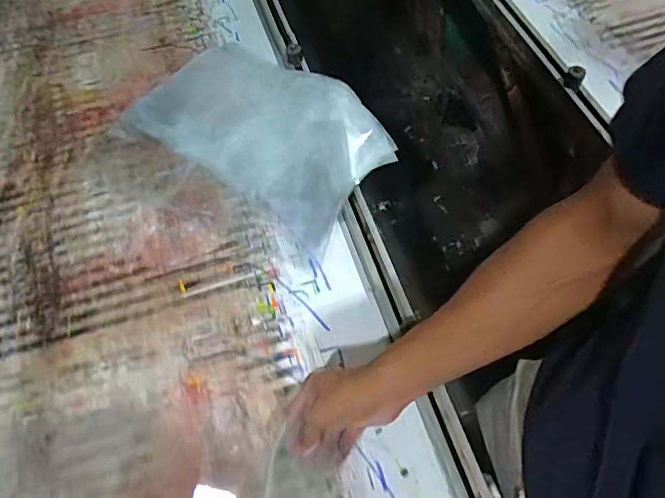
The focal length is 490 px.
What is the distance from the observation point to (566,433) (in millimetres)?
337

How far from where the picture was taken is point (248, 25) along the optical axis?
3.324ft

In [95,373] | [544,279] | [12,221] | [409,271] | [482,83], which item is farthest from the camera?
[482,83]

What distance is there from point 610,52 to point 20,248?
108.1 centimetres

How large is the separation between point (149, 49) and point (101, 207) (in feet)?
1.31

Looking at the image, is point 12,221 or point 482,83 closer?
point 12,221

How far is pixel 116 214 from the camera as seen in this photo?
791mm

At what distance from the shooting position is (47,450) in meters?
0.61

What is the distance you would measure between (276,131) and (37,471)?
0.58 metres

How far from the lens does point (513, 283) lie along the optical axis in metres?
0.41

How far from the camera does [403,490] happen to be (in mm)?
565

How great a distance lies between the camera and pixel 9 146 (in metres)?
0.87

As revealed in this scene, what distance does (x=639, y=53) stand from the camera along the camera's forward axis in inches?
35.05

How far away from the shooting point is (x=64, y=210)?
796 millimetres

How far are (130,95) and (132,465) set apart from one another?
654 mm

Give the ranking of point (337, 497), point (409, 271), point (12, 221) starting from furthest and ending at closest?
point (409, 271), point (12, 221), point (337, 497)

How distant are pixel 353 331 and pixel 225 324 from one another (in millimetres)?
179

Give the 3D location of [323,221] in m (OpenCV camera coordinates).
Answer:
(-0.014, -0.042, 0.735)

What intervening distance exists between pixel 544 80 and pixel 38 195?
1.14m

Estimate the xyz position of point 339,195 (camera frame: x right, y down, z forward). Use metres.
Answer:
(0.010, -0.080, 0.729)

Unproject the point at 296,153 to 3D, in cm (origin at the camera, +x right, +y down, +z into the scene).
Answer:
(-5.8, -15.5, 79.4)

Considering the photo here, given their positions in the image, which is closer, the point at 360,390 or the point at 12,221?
the point at 360,390
